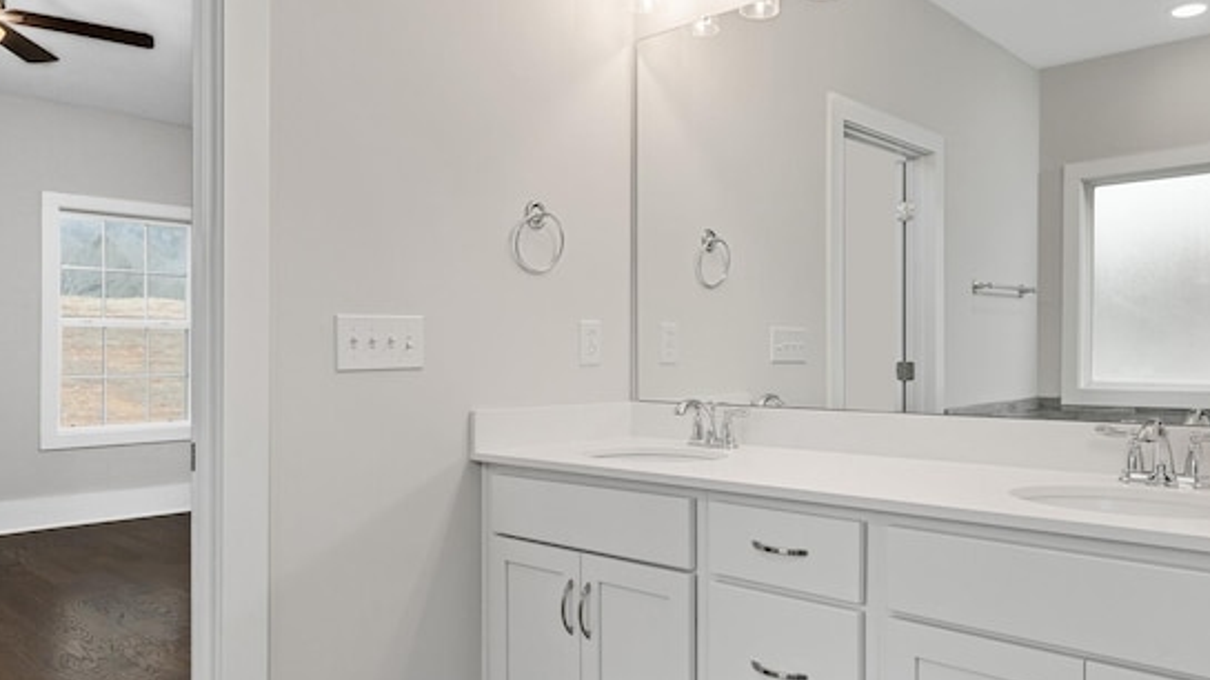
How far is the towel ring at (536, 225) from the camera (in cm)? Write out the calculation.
Edges: (537, 200), (537, 276)
Real size ≈ 20.3 cm
Size in the image = 276 - 200 = 76 px
Focal length ≈ 850 px
Distance = focal length · real size / size in the image = 850 · 20.3 / 76 = 227.0 cm
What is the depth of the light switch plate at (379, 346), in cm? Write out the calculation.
Edges: (335, 343), (424, 343)
Real size ≈ 20.0 cm
Size in the image = 424 - 335 = 89 px
Distance = focal length · real size / size in the image = 850 · 20.0 / 89 = 191.0 cm
